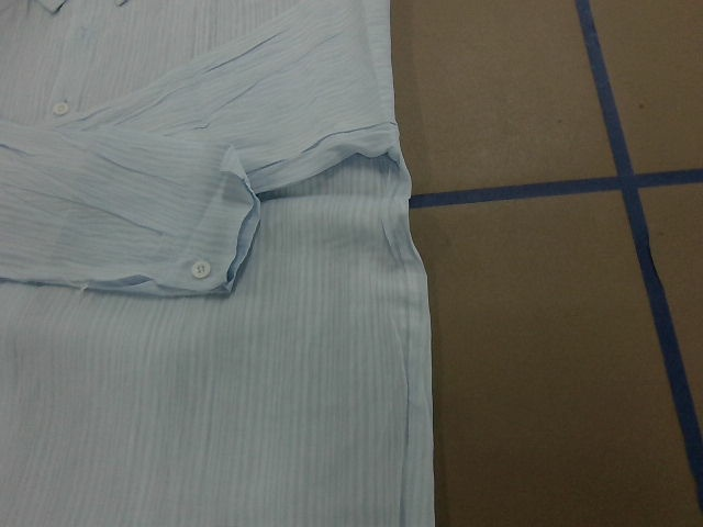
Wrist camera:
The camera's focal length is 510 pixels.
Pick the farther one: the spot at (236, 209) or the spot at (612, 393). The spot at (236, 209)
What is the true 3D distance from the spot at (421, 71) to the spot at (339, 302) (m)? 0.188 m
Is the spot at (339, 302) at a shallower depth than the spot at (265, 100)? Yes
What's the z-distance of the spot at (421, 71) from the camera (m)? 0.380 m
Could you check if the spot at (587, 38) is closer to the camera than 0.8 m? Yes
